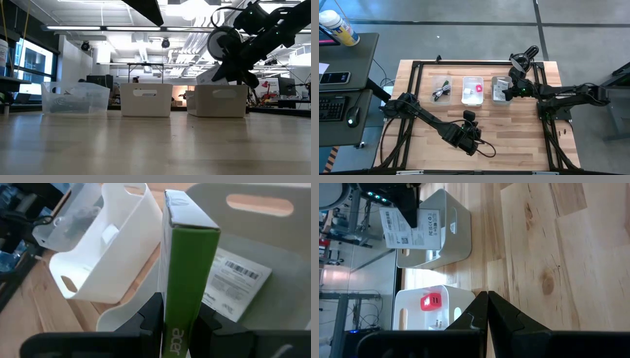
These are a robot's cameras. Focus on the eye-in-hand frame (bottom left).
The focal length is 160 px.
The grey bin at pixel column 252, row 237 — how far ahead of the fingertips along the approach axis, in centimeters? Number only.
8.4
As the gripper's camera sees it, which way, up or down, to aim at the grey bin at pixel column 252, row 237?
up
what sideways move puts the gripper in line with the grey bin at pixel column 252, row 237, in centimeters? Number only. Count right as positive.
9.7
